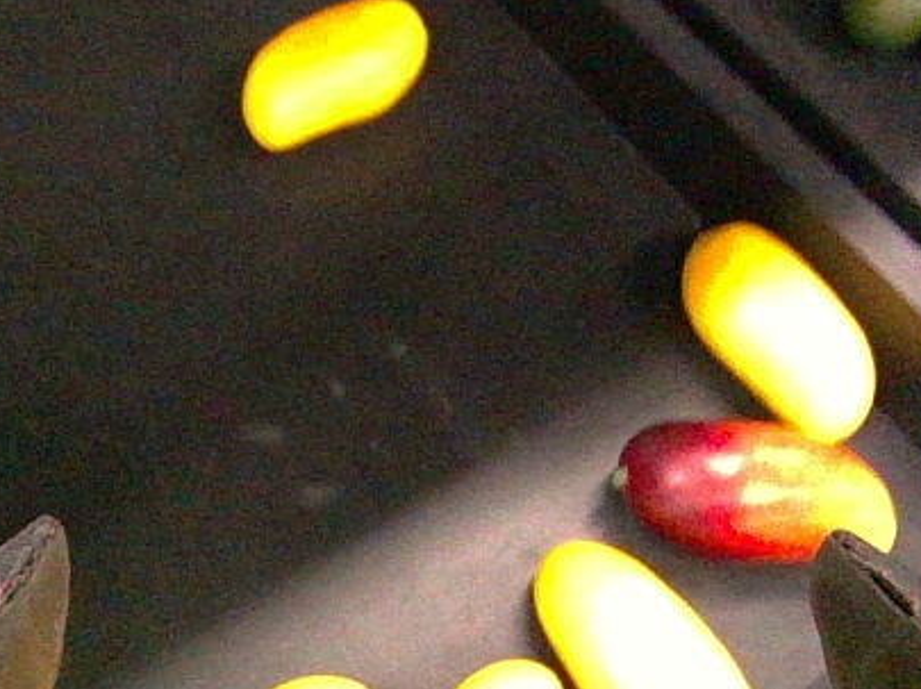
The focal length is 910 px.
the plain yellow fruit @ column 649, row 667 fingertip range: 293 mm
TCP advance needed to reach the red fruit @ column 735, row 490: 239 mm
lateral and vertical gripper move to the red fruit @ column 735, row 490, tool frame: 155 mm to the right, 181 mm down
